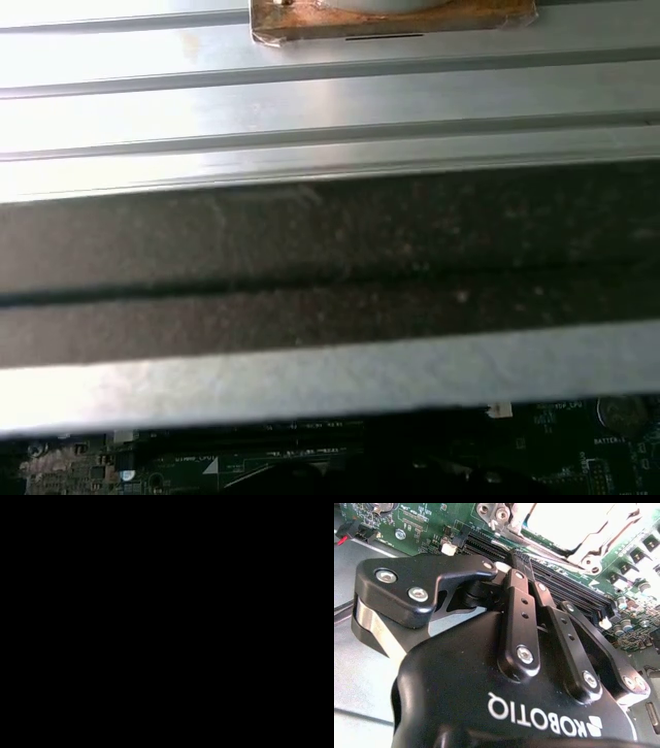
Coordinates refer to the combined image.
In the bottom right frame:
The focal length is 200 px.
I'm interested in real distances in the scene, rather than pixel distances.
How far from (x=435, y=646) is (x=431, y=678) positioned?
0.012 m

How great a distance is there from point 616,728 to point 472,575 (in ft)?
0.320

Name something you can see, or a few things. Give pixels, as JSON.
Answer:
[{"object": "cover", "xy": [568, 526]}]

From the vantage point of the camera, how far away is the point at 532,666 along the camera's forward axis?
73 mm

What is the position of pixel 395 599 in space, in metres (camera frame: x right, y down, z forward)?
(-0.037, -0.008, 0.075)

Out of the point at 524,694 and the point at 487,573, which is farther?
the point at 487,573

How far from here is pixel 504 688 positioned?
68mm

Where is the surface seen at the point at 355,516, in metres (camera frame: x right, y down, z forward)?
(-0.111, -0.082, 0.156)

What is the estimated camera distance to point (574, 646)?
9.3 centimetres

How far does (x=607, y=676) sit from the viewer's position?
0.103m

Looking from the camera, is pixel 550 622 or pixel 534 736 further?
pixel 550 622

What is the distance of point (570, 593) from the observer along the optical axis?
193mm

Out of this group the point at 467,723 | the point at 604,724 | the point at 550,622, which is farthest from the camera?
the point at 550,622

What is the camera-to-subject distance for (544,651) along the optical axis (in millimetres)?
92

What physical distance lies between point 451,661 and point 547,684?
38 millimetres

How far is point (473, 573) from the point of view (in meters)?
0.114

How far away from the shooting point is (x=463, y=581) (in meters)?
0.115

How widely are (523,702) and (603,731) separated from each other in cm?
3.3
